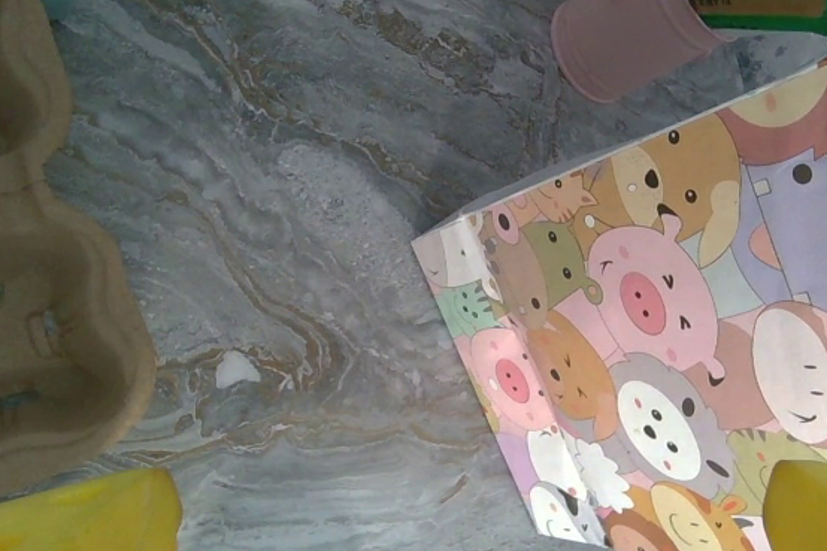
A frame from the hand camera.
Is the gripper to the left of the pink cup at (629, 29) in the image? Yes or no?

Yes

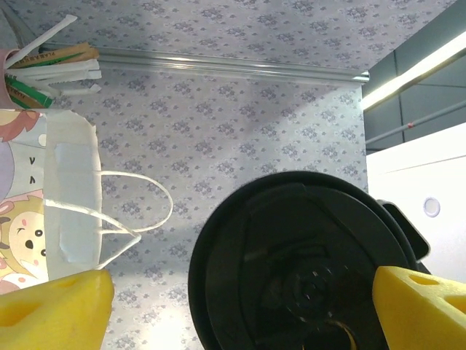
Is the gripper to the left of the bag at (31, 152) in the image? Yes or no?

No

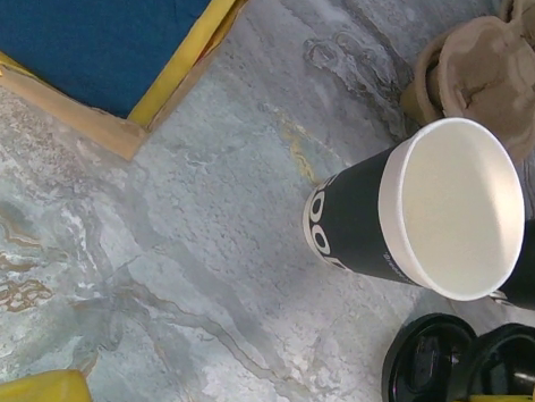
Is the gripper to the left of the black lid at (426, 349) in the image? Yes or no?

Yes

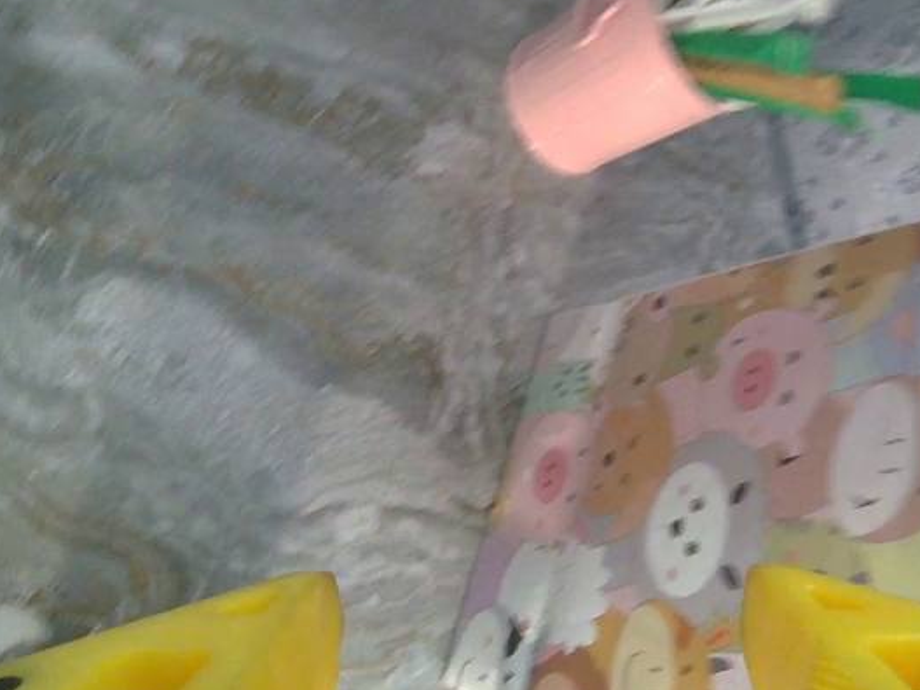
Is the gripper to the left of the pink cup at (599, 86) in the image? Yes or no?

Yes

